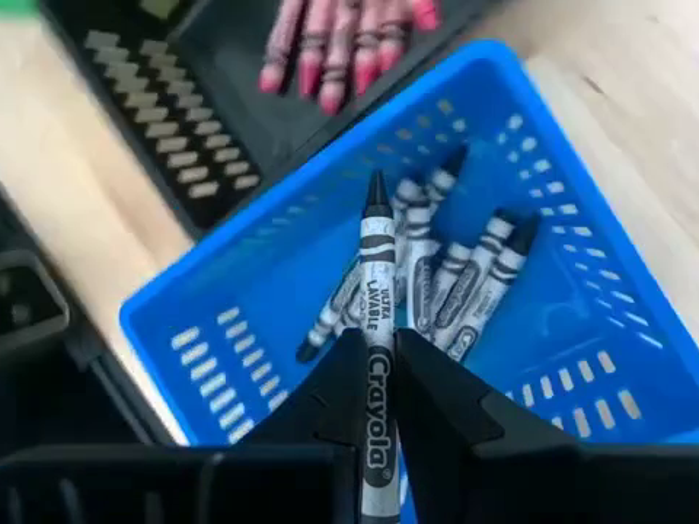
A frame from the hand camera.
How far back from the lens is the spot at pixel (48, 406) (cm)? 26.5 cm
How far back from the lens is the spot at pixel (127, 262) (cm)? 23.1 cm
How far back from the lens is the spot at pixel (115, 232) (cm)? 23.1 cm
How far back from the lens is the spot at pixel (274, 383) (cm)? 20.2 cm
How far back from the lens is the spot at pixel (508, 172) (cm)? 16.4 cm
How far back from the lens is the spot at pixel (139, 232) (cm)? 22.6 cm
